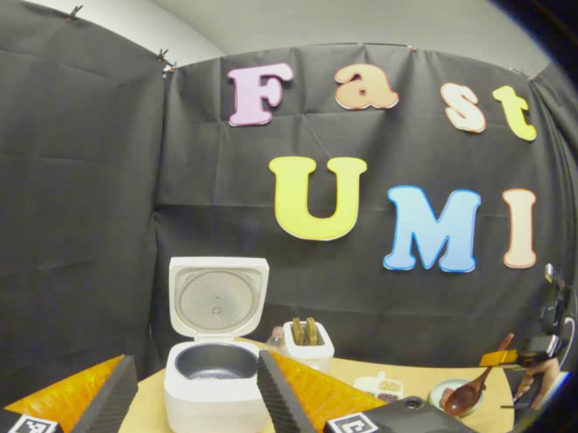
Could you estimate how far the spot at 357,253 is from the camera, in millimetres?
999 millimetres.
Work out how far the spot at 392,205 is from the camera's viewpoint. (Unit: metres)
0.970 metres.
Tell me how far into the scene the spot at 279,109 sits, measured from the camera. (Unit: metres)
1.109 metres.
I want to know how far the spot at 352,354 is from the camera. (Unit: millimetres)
977 millimetres.
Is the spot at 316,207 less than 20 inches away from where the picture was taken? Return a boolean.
False
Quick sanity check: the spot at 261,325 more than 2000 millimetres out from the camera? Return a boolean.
False
